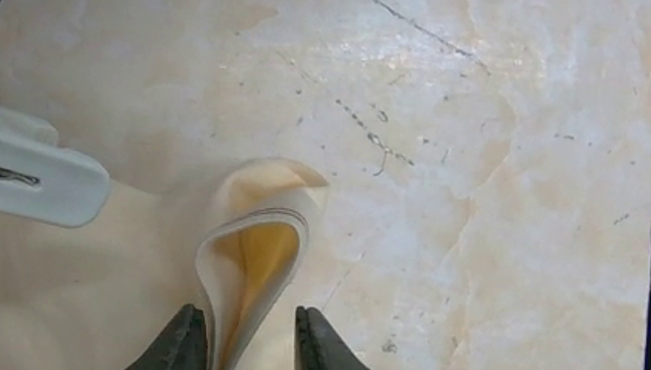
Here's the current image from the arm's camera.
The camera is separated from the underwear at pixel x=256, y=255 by 6.9 in.
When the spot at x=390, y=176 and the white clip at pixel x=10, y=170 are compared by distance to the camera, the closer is the white clip at pixel x=10, y=170.
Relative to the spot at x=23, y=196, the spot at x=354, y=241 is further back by 3.9 in.
